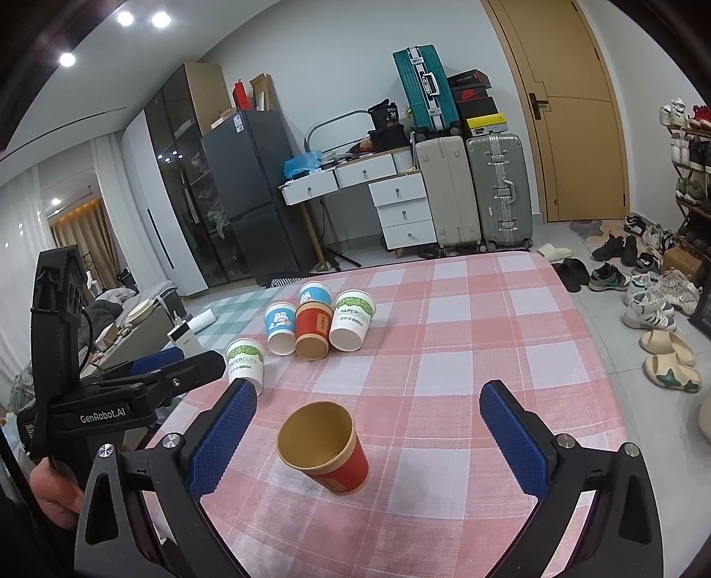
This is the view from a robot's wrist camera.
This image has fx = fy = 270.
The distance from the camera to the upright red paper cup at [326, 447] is 10.2 in.
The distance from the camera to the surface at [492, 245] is 64.1 in.
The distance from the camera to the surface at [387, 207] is 67.6 in.
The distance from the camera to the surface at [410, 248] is 79.4 in.
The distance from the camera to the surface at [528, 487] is 2.4 in.
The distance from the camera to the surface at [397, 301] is 21.0 in.
